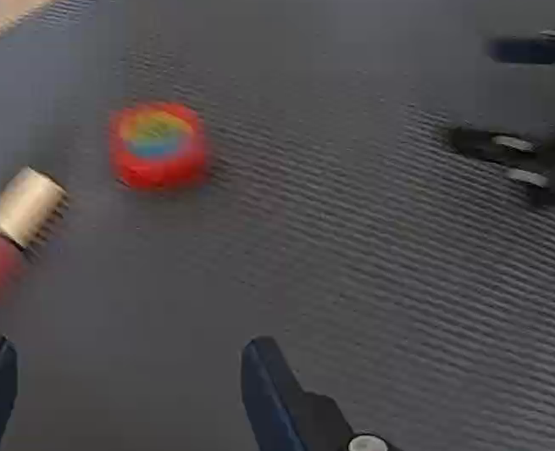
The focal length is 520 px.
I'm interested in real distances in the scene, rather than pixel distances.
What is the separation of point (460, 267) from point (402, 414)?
0.081 meters

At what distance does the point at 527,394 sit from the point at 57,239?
252 mm

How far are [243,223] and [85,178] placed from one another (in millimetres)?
89

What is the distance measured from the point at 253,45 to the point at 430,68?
4.66 inches

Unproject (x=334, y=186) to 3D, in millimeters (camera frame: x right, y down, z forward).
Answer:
(30, -20, 274)

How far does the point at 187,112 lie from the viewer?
11.44 inches

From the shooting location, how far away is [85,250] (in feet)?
0.800

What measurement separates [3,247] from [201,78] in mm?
154

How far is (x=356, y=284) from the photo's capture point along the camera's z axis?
249 millimetres

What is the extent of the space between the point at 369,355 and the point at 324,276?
44 millimetres

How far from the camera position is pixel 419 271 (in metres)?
0.255

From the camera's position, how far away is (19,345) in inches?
8.50

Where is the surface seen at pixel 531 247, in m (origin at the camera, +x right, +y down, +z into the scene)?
(0.145, 0.013, 0.269)

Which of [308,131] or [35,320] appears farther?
[308,131]

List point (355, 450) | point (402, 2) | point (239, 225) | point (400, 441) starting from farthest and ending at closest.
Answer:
1. point (402, 2)
2. point (239, 225)
3. point (400, 441)
4. point (355, 450)

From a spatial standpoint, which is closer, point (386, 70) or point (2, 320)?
point (2, 320)

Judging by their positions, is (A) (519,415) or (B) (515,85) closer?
(A) (519,415)

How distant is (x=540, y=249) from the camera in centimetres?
26.9

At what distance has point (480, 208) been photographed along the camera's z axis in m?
0.277

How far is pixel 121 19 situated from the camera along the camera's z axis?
0.327 metres

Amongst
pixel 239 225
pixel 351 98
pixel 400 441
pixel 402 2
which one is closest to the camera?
pixel 400 441

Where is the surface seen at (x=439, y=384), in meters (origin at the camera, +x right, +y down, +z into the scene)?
(0.079, 0.073, 0.230)

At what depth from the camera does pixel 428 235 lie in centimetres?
26.6
